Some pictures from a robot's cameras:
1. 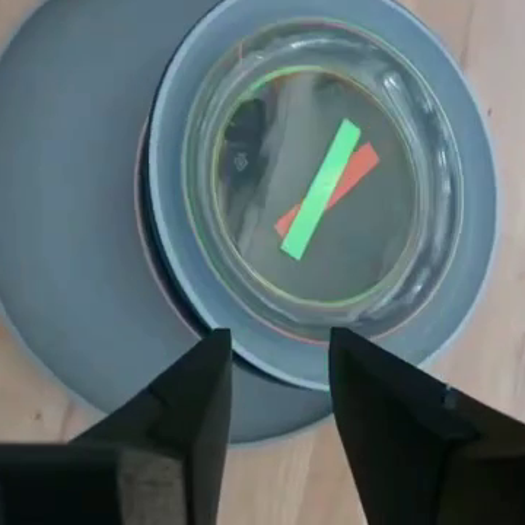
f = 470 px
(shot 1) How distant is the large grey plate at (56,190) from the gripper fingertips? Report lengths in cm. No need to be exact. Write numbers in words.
fifteen centimetres

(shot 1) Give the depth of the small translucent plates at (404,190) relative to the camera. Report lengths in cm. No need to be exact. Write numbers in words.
twenty-five centimetres

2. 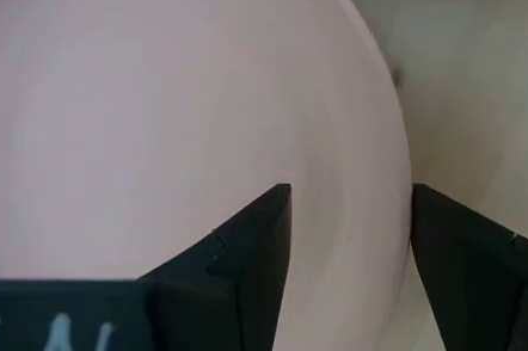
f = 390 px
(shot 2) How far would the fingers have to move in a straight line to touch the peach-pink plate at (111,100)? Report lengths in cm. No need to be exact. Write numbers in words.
ten centimetres

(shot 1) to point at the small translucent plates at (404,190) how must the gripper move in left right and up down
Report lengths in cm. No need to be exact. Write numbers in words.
right: eight centimetres and up: zero centimetres

